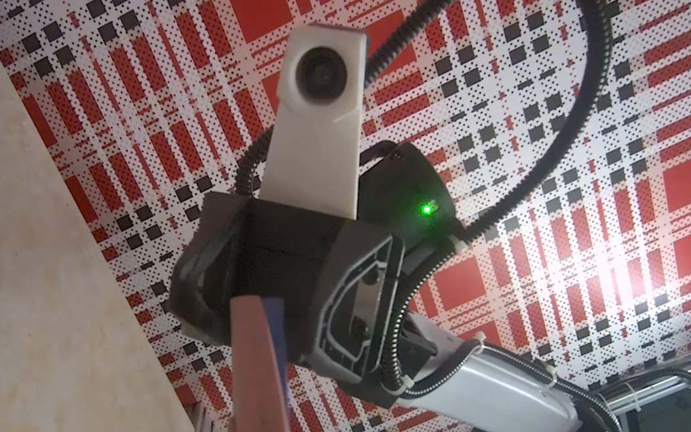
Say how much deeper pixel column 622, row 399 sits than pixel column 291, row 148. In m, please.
My estimate is 0.626 m.

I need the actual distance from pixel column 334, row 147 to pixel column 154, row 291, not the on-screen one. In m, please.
Around 0.559 m, point to point.

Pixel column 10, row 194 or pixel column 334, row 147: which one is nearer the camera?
The closer one is pixel column 334, row 147.

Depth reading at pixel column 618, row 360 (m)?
Roughly 0.848 m.

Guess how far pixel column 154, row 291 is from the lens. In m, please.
Estimated at 0.662 m.

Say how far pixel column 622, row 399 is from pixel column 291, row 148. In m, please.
Estimated: 0.860 m.

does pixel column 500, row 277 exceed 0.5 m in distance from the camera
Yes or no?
Yes

